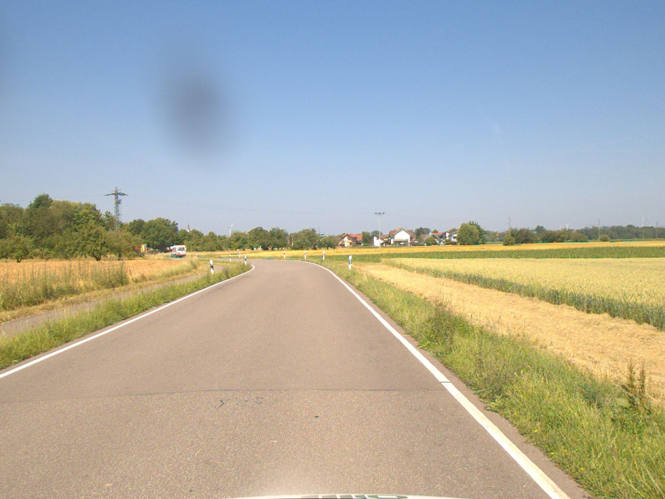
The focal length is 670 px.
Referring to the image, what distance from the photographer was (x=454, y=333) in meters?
10.5

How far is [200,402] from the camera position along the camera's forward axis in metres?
6.65

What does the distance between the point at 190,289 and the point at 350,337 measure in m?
14.6

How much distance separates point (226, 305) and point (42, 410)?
456 inches

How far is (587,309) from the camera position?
2072 centimetres

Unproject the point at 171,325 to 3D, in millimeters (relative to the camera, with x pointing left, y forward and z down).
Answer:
(3325, 13846, 1497)

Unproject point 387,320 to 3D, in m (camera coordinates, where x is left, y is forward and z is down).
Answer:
(-1.16, 14.11, 1.42)

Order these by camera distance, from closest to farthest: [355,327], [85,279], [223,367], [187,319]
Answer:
[223,367] < [355,327] < [187,319] < [85,279]

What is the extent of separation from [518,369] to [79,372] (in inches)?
214

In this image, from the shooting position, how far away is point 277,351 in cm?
980

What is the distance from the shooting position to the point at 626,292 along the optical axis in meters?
19.2

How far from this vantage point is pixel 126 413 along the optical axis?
629 centimetres

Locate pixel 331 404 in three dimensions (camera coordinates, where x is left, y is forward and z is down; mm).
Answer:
(12, 6681, 1471)

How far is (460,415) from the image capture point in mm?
6287

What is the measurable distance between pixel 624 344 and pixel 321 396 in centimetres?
887

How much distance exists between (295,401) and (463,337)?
407cm

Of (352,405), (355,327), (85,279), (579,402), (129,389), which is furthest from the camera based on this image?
(85,279)

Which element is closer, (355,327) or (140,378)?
(140,378)

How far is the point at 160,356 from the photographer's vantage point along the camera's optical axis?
960 cm

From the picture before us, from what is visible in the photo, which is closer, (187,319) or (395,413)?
(395,413)

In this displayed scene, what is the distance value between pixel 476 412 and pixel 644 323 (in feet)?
39.5

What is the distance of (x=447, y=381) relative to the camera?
7.74 meters
